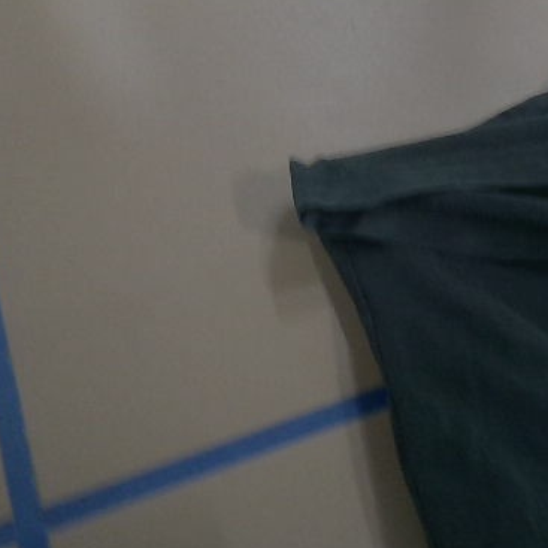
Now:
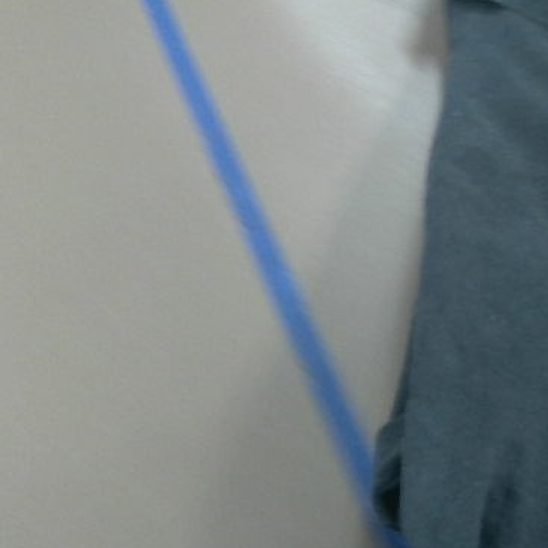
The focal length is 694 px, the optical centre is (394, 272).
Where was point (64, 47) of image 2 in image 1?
out of view
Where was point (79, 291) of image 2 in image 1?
out of view
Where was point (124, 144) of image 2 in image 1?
out of view
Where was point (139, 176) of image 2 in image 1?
out of view
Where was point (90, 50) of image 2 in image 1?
out of view
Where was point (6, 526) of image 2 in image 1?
out of view
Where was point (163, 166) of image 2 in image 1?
out of view
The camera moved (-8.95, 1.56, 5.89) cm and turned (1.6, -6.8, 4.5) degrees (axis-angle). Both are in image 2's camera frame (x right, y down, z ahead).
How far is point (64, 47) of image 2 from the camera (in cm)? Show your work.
In image 1: out of view, so can't triangulate
Depth ≈ 30.0 cm
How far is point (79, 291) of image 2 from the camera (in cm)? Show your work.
In image 1: out of view, so can't triangulate
Depth ≈ 24.4 cm
